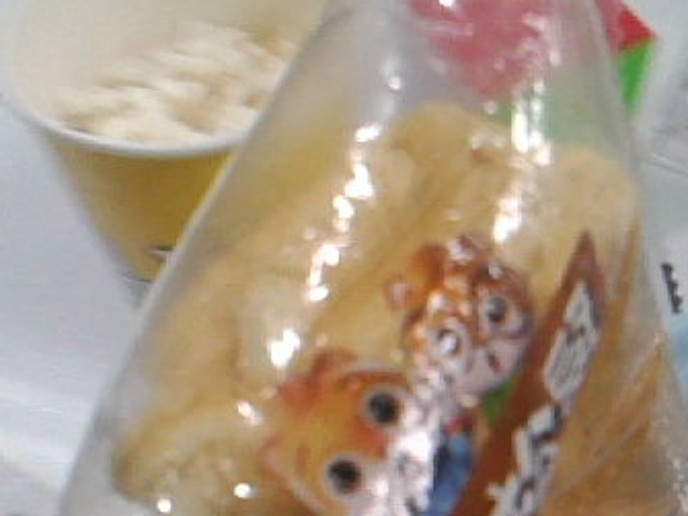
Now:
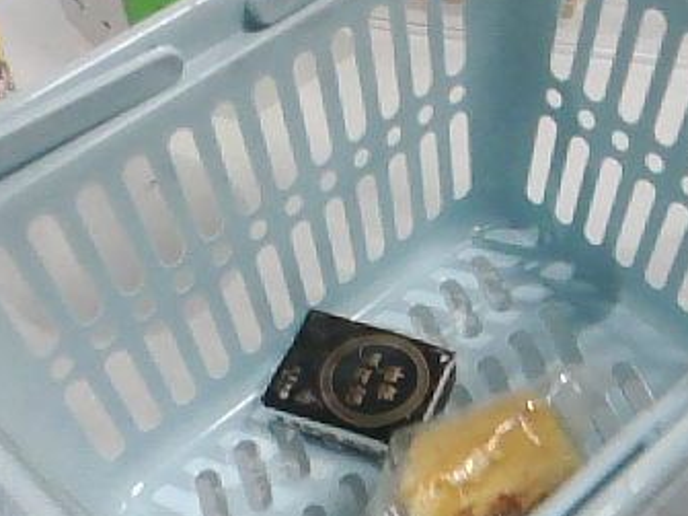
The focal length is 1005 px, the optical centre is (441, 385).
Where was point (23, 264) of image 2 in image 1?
out of view
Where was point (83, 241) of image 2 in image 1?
out of view
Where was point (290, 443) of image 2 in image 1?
out of view
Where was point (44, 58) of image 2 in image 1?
hidden
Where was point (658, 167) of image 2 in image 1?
out of view
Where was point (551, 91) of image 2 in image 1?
out of view
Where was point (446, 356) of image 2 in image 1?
out of view
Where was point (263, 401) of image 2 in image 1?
out of view
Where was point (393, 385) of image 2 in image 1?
out of view
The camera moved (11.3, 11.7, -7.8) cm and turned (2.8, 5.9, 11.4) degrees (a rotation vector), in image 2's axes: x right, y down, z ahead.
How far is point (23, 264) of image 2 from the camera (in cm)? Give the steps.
Same point in image 1: out of view, so can't triangulate
Estimated depth ≈ 33.8 cm
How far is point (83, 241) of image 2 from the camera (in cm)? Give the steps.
Same point in image 1: out of view, so can't triangulate
Estimated depth ≈ 35.0 cm
